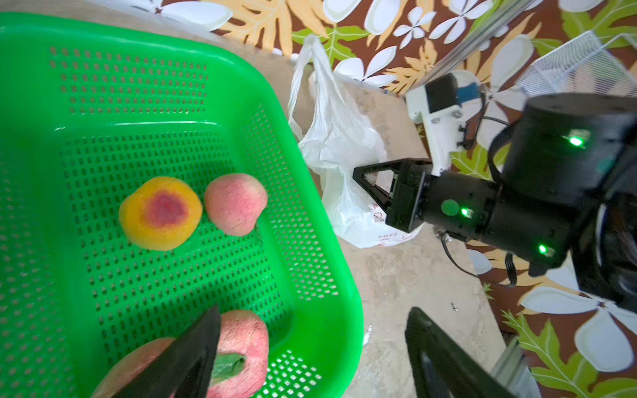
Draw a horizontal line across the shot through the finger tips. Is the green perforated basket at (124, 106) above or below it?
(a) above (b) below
(a)
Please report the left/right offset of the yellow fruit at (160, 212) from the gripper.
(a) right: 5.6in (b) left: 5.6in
(b)
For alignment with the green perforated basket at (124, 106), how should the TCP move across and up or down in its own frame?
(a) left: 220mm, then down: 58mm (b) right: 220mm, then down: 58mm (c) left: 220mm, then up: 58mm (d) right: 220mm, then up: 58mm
(c)
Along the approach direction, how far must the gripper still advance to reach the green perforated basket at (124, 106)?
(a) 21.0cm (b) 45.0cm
(a)
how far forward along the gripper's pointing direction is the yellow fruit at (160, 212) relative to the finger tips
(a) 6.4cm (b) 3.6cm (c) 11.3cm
(c)
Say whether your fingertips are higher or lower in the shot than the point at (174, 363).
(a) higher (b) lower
(a)
